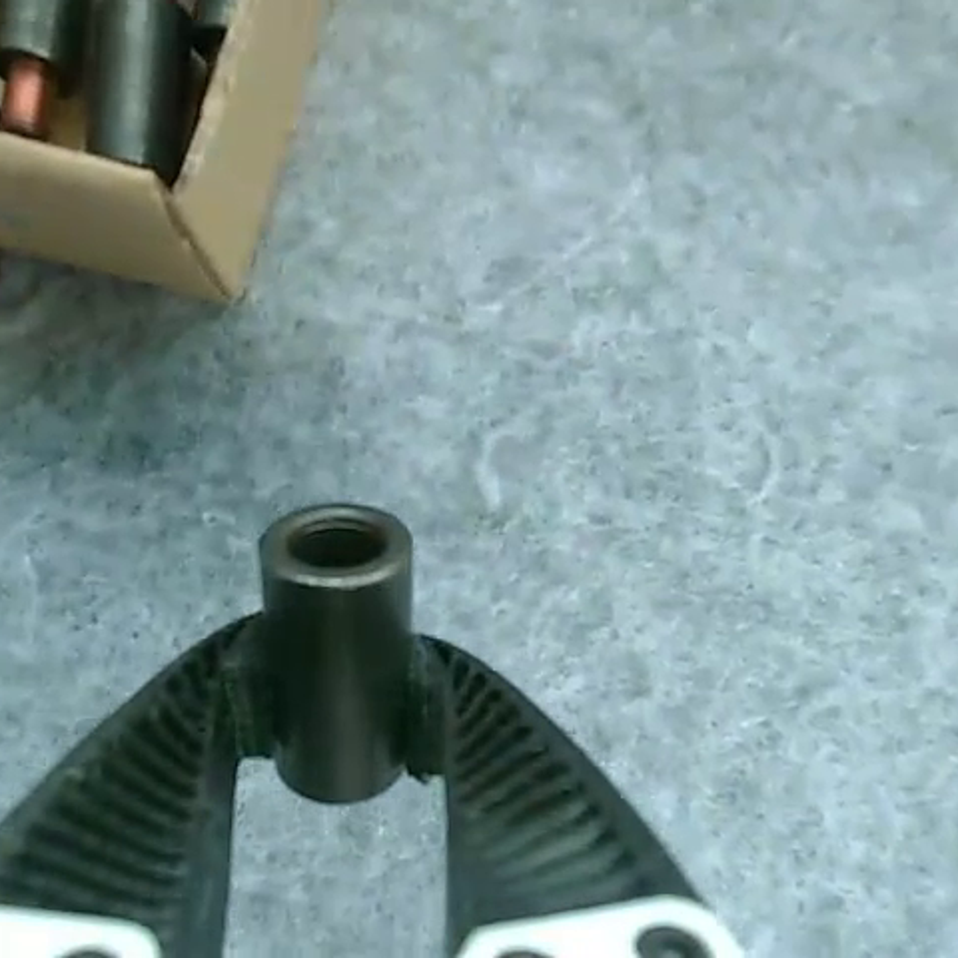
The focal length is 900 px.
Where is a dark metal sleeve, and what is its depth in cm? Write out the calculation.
Location: (140, 54)
Edge pixels: (91, 88), (189, 92)
Size in the image = sqrt((189 - 91)^2 + (92 - 88)^2) = 98 px
Actual size ≈ 1.8 cm
Distance = focal length * actual size / size in the image = 900 * 1.8 / 98 = 16.5 cm
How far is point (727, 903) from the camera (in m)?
0.16
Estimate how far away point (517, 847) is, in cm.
8.7
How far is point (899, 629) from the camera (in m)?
0.16
